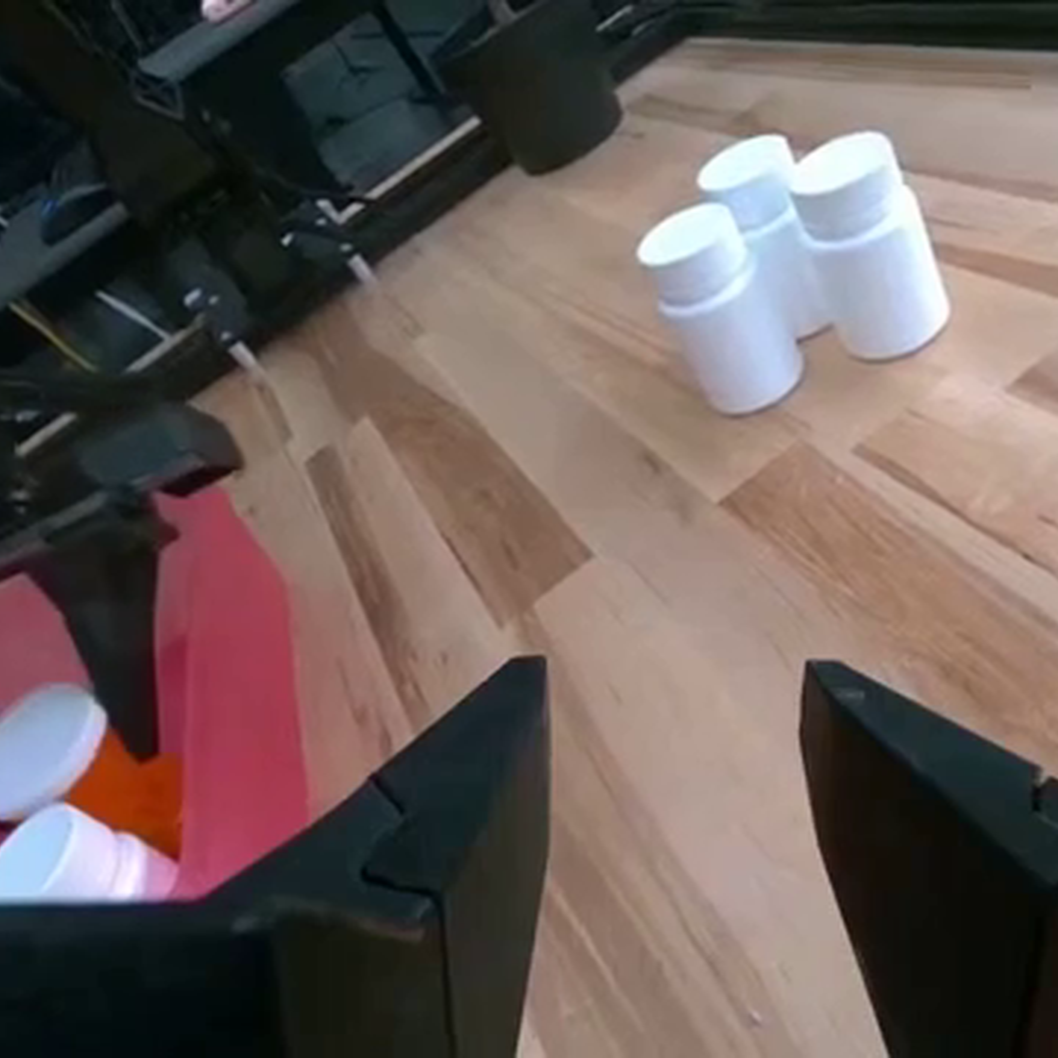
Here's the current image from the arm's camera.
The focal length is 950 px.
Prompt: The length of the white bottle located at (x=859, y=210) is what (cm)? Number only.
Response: 7.8

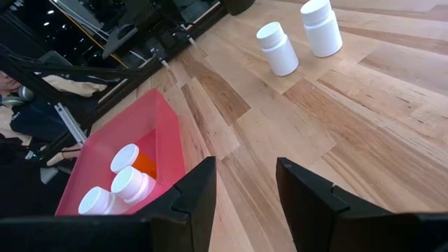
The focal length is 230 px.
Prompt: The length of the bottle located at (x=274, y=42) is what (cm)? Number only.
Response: 7.9

